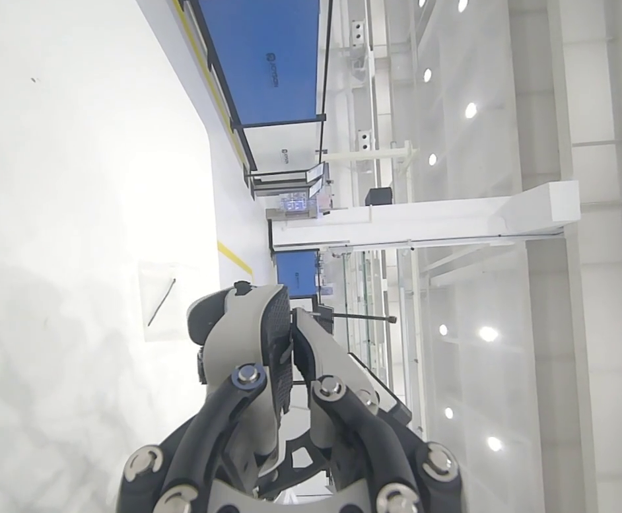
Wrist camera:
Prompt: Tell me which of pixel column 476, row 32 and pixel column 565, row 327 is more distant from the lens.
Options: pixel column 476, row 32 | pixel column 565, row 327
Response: pixel column 476, row 32

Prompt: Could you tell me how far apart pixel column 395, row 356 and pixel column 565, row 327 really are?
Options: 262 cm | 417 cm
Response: 262 cm

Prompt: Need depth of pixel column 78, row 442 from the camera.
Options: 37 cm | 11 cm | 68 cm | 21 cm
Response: 21 cm

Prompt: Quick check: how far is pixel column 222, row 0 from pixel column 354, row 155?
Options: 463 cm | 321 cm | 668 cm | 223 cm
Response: 321 cm

